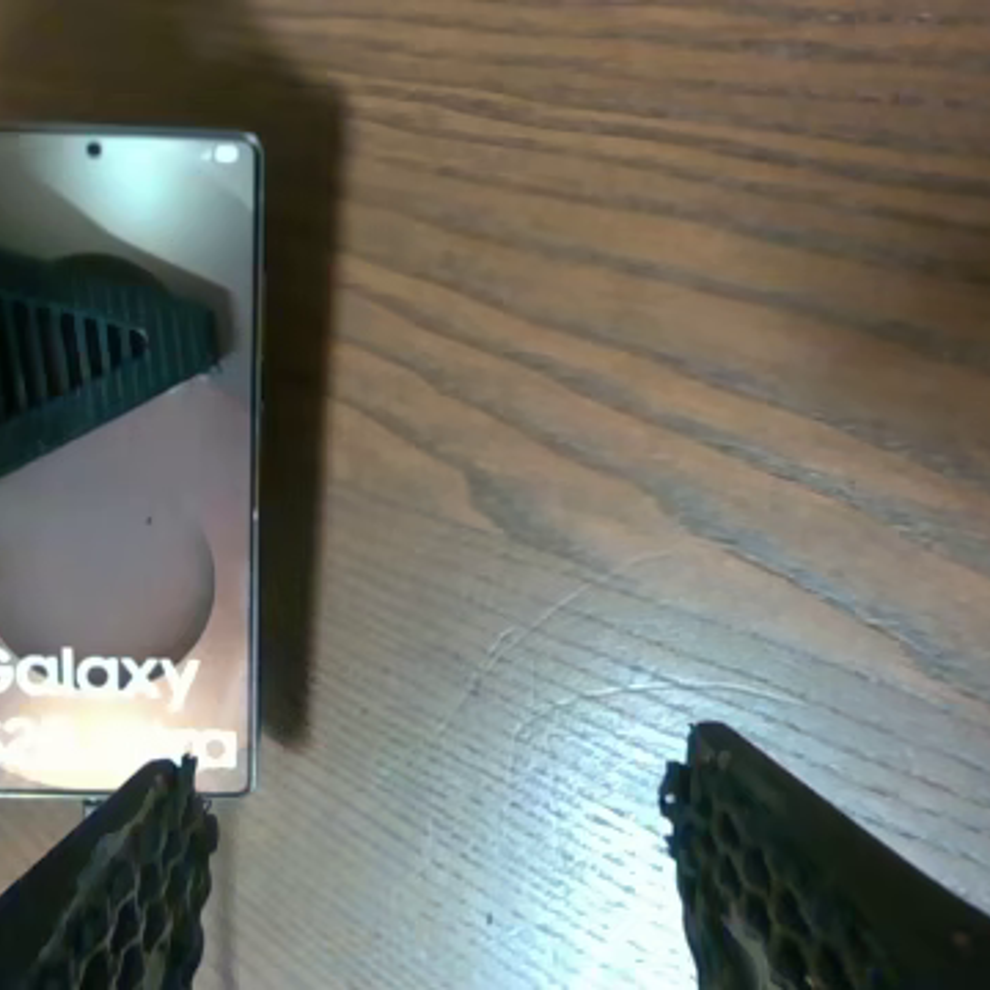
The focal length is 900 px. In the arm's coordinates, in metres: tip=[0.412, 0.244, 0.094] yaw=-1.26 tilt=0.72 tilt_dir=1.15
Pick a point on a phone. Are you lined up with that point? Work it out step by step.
Phone: at (100, 548)
Spot straight below the gripper: (683, 676)
Error right in the picture ≈ -0.127 m
Error up in the picture ≈ 0.023 m
Picture right, in the arm's axes = (cos(yaw), sin(yaw)) = (cos(-1.26), sin(-1.26)) = (0.306, -0.952)
Picture up, in the arm's axes = (-sin(yaw), cos(yaw)) = (0.952, 0.306)
Move = error right * picture right + error up * picture up = -0.127 * (0.306, -0.952) + 0.023 * (0.952, 0.306) = (-0.017, 0.128) m
Target = tip + move = (0.412, 0.244) + (-0.017, 0.128) = (0.395, 0.372) m
Length of the move = sqrt((-0.017)^2 + 0.128^2) = 0.129 m
Lined up (within 0.02 m)? 0.129 >= 0.02, so no
